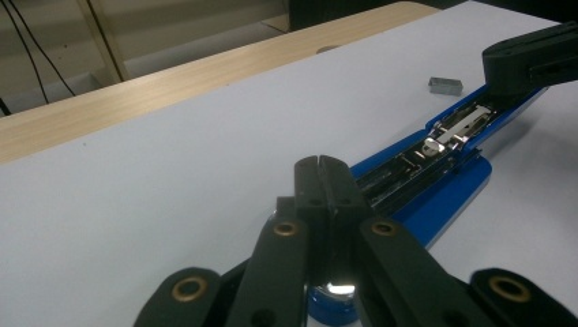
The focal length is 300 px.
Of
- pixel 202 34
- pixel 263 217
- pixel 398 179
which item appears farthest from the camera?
pixel 202 34

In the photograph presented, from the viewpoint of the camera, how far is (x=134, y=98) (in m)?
0.269

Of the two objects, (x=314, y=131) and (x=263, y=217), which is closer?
(x=263, y=217)

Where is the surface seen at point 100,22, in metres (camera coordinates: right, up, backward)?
(-0.685, 0.513, -1.063)

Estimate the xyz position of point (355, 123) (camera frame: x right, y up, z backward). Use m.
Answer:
(0.047, 0.029, -0.212)

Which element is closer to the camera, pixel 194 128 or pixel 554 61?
pixel 554 61

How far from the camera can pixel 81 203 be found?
6.19 inches

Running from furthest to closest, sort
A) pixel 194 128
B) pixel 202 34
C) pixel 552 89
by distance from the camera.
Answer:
1. pixel 202 34
2. pixel 552 89
3. pixel 194 128

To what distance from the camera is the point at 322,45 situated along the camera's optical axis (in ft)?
1.173

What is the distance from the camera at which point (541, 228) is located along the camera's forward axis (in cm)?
15.1

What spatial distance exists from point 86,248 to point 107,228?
12 millimetres

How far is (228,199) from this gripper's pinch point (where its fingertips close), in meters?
0.065

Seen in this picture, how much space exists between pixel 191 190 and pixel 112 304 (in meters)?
0.064

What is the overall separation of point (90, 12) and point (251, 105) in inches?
45.44

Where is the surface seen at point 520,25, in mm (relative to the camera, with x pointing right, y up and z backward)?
(277, 166, -352)

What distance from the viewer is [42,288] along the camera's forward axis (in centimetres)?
12.5

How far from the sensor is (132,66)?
4.503 ft

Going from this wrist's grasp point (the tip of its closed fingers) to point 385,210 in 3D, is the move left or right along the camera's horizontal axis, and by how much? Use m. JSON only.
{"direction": "right", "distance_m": 0.026}

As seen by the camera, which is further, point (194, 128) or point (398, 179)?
point (194, 128)

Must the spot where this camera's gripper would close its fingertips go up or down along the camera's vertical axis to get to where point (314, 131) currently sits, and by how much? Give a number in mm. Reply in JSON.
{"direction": "up", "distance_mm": 30}

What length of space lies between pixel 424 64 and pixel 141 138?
252 mm

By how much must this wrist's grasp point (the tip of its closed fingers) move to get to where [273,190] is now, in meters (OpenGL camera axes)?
(-0.019, -0.007, -0.052)

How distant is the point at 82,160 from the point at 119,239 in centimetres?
7.0

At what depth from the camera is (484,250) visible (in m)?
0.141

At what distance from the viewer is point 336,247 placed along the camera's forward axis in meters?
0.081

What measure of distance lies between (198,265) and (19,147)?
7.49 inches

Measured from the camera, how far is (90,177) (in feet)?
0.558
